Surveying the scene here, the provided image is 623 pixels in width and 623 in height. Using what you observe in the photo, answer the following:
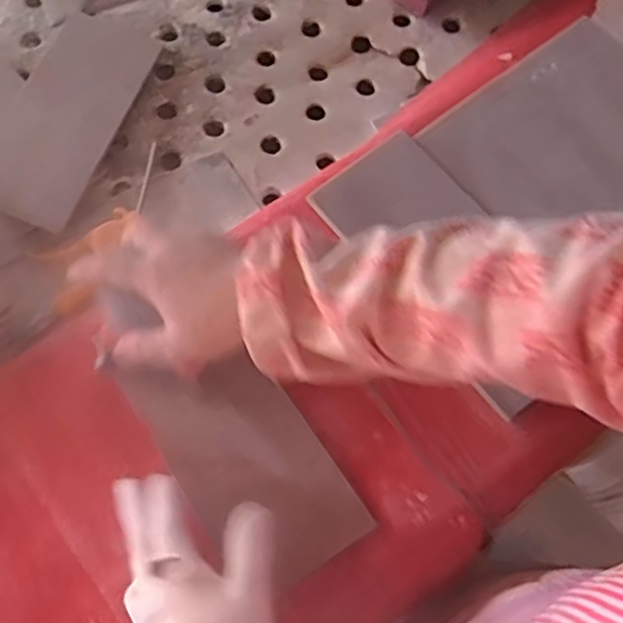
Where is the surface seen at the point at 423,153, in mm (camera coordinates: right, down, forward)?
(108, -159, 657)

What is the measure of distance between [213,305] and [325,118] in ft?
1.279

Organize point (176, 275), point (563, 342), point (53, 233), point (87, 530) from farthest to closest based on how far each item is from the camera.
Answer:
point (53, 233)
point (87, 530)
point (176, 275)
point (563, 342)

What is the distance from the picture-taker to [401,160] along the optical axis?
65.3 centimetres

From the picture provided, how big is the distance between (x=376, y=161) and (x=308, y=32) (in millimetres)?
231

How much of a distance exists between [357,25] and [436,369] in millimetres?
546

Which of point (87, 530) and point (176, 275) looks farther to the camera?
point (87, 530)

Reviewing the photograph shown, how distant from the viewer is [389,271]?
14.85 inches

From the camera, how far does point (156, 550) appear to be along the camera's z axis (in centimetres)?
47.3

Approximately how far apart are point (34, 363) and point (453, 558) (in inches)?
15.80

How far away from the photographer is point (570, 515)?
49.05 inches

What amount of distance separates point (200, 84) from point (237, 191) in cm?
14.9

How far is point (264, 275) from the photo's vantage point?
39.5 cm

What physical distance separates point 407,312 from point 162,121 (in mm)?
454

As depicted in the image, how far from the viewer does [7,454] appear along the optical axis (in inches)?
21.27

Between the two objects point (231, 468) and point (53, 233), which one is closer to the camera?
point (231, 468)

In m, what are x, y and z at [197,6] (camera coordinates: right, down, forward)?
(-0.141, -0.374, 0.756)

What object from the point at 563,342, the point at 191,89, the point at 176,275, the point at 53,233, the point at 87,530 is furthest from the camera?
the point at 191,89

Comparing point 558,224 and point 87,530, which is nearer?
point 558,224

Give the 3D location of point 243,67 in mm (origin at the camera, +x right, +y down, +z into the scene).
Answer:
(-82, -288, 738)

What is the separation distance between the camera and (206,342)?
0.430m

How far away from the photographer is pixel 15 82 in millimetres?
685

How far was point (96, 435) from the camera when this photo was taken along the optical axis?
0.549 metres
